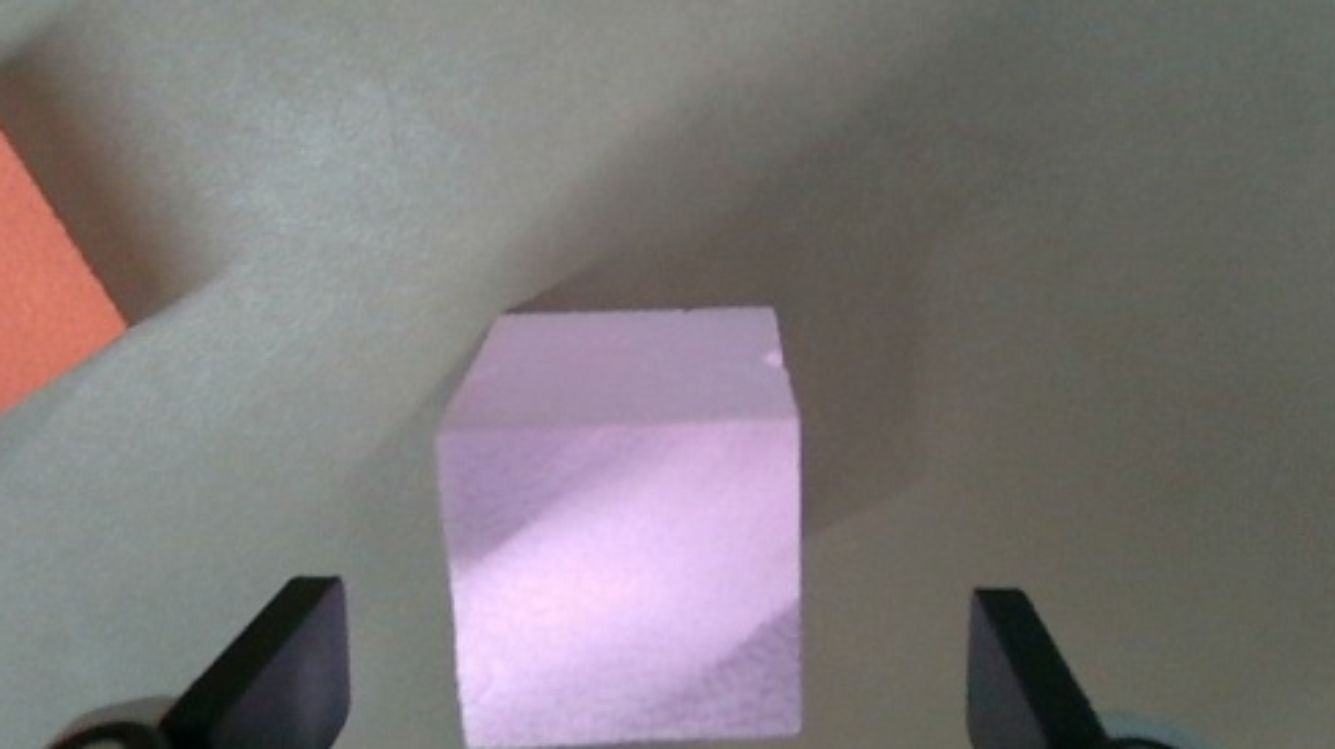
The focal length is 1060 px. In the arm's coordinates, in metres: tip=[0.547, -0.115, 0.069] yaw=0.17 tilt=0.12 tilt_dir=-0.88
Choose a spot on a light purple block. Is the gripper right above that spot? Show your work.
Light purple block: at (616, 446)
Going straight down, the gripper lands at: (659, 596)
Gap right in the picture ≈ -0.006 m
Gap up in the picture ≈ 0.027 m
Picture right, in the arm's axes = (cos(yaw), sin(yaw)) = (cos(0.17), sin(0.17)) = (0.986, 0.169)
Picture up, in the arm's axes = (-sin(yaw), cos(yaw)) = (-0.169, 0.986)
Move = gap right * picture right + gap up * picture up = -0.006 * (0.986, 0.169) + 0.027 * (-0.169, 0.986) = (-0.010, 0.026) m
Target = tip + move = (0.547, -0.115) + (-0.010, 0.026) = (0.537, -0.089) m
Distance to move = sqrt((-0.010)^2 + 0.026^2) = 0.028 m
Lined up (within 0.02 m)? 0.028 >= 0.02, so no
